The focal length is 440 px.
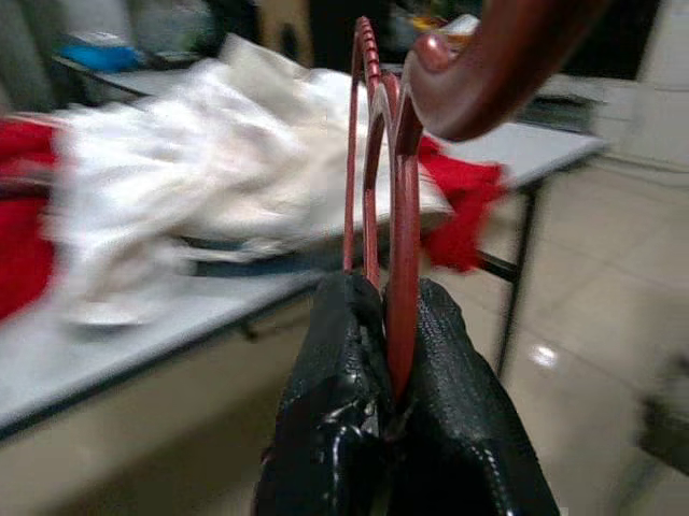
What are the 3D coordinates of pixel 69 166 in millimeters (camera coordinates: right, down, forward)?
(-221, -71, 345)

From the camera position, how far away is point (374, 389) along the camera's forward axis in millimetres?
58

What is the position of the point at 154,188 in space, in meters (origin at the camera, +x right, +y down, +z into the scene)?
(-0.146, -0.051, 0.331)

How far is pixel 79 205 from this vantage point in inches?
12.68

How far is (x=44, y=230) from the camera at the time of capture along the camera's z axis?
1.106ft

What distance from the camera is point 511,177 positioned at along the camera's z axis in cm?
53.3

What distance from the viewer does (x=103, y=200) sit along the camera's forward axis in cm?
31.8

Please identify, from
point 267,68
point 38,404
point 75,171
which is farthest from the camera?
point 267,68

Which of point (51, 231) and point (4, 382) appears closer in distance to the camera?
point (4, 382)

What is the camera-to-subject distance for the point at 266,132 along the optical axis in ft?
1.36

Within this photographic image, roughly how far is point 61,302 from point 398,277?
27.6cm

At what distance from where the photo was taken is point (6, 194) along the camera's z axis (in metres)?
0.33

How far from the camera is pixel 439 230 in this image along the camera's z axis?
431 mm

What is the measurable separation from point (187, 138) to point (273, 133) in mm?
80

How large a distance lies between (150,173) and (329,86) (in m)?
0.28

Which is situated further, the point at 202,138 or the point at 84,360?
the point at 202,138

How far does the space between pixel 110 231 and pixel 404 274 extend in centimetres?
28.6
